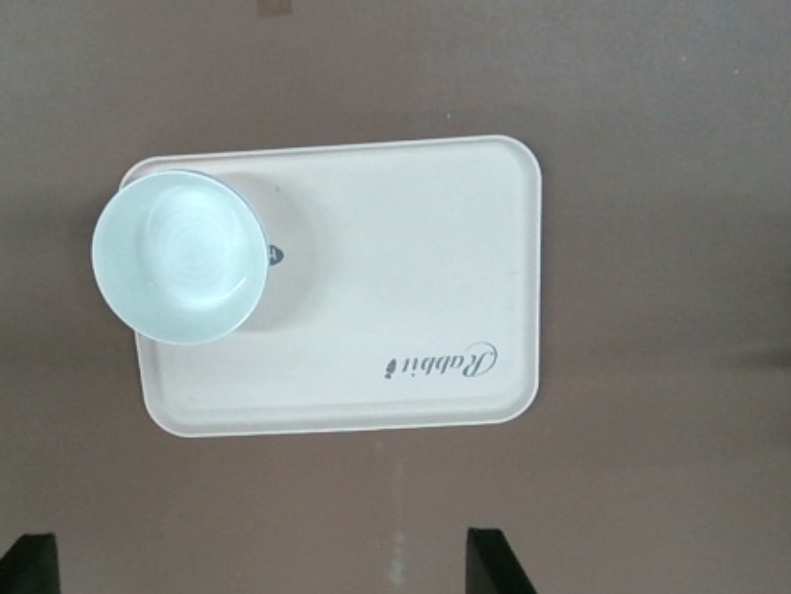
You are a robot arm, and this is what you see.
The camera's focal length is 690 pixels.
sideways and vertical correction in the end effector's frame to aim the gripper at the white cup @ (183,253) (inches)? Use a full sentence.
Aligning the claw with the white cup @ (183,253) in the gripper frame takes 3.2 inches left and 2.1 inches up.
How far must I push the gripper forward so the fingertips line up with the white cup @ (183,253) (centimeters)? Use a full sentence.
The approach-axis offset between the TCP and the white cup @ (183,253) is 34.3 centimeters.
